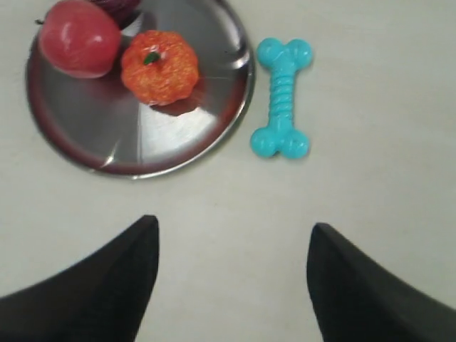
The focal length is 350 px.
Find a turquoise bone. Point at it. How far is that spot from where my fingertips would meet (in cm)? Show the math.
Where the fingertips would meet: at (231, 255), depth ≈ 12.0 cm
Turquoise bone: at (281, 96), depth ≈ 37.2 cm
Ahead = object depth - fingertip depth = 37.2 - 12.0 = 25.2 cm
Right of the fingertips ≈ 5.6 cm
Down from the fingertips ≈ -9.7 cm
Total distance = sqrt(ahead^2 + right^2 + down^2) = sqrt(25.2^2 + 5.6^2 + (-9.7)^2) = 27.6 cm
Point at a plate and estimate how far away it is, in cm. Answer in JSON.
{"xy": [92, 143], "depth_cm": 39.9}
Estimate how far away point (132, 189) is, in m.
0.387
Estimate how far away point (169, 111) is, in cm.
40.1
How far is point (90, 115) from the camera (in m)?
0.408
